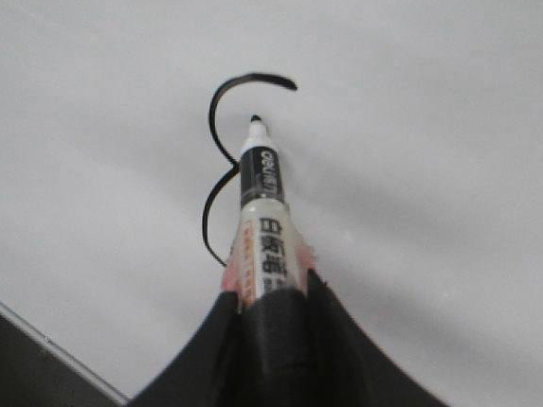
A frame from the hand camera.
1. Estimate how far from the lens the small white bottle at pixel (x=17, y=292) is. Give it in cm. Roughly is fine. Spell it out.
Not visible
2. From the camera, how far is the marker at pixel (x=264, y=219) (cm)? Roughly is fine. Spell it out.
Thirteen centimetres
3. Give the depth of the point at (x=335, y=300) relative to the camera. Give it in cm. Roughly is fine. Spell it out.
Ten centimetres
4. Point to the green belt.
No green belt in view
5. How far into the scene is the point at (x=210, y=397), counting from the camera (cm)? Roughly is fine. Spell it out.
Seven centimetres
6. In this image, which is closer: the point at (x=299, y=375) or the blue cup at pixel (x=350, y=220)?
Not in this picture
